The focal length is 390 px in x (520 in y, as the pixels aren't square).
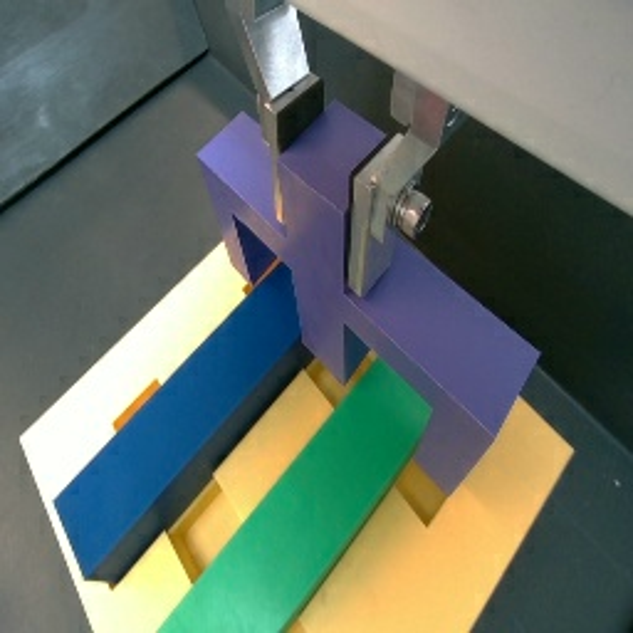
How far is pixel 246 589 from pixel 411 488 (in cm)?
10.3

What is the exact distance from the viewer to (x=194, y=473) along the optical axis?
206 mm

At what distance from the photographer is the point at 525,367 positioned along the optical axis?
134mm

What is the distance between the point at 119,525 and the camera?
18.4cm

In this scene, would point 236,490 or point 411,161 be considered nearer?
point 411,161

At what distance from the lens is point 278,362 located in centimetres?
21.5

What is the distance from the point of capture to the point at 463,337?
140 mm

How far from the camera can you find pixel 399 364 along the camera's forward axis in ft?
0.484

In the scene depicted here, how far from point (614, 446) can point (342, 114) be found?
0.256 m

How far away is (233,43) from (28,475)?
1.154ft

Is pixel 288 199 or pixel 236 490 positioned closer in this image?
pixel 288 199

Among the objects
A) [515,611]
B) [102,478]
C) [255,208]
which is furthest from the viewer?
[515,611]

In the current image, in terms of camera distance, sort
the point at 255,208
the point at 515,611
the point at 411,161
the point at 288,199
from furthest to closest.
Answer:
the point at 515,611 > the point at 255,208 > the point at 288,199 > the point at 411,161

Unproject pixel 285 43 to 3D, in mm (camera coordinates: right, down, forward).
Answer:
(-8, -67, 126)

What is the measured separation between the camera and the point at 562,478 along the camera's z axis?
253 millimetres

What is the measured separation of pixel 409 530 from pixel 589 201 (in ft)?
0.545

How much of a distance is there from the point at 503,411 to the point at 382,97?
0.228m

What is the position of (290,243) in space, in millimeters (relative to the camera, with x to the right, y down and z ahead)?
(-8, -23, 163)

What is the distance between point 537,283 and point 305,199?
19.9cm

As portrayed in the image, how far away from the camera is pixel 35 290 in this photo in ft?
1.133

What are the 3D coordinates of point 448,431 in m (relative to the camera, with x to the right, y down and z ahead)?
(0.053, 0.033, 0.147)

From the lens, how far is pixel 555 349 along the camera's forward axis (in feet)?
0.879

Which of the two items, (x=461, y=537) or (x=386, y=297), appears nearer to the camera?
(x=386, y=297)
